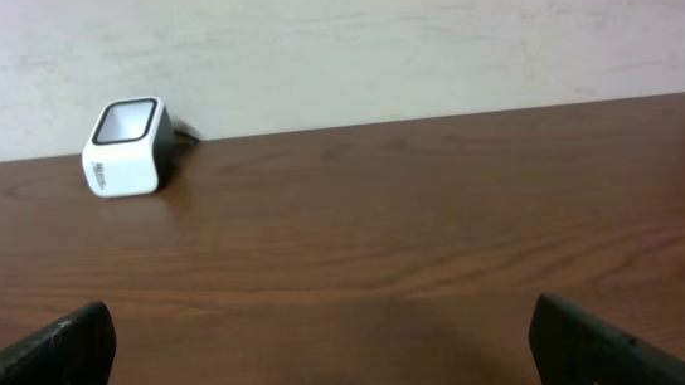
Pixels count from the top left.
Operator: At what distance from the camera does point (84, 133) appear?
Robot: 23.0 inches
Operator: Please verify whether the lens is less than 9 inches from point (175, 33). Yes or no?
Robot: no
Operator: Depth to point (461, 0), please.
Robot: 20.6 inches
Operator: What's the distance to point (477, 296) from the camera position?
Robot: 12.1 inches
Operator: How far apart, point to point, are point (175, 33) and point (477, 296)?
Robot: 18.8 inches
Operator: Let me know whether point (368, 19) is farther from the camera than 10 inches. Yes or no?
Robot: yes
